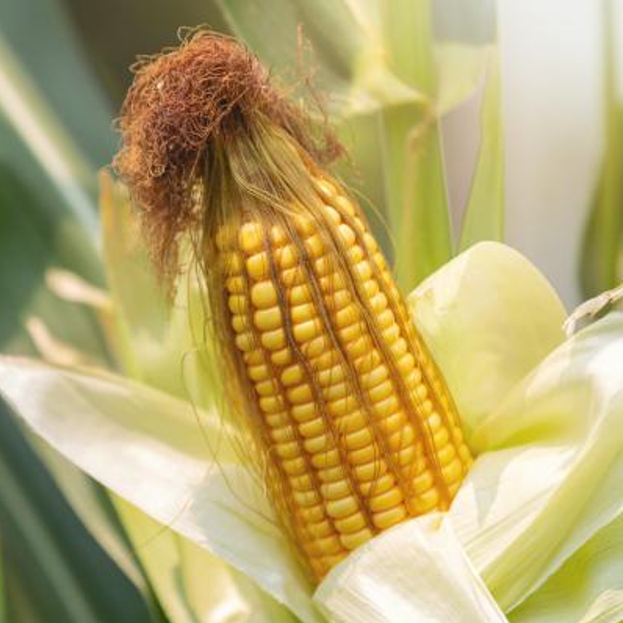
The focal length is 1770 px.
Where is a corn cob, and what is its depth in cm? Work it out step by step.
Position in the image: (293, 299)
Edges: (176, 50), (392, 525)
Size in the image = √((392 - 176)² + (525 - 50)²) = 522 px
True size ≈ 13.4 cm
Distance = focal length × true size / size in the image = 1770 × 13.4 / 522 = 45.4 cm
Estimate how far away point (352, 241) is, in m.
0.45
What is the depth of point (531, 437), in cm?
45.8
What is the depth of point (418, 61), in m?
0.47
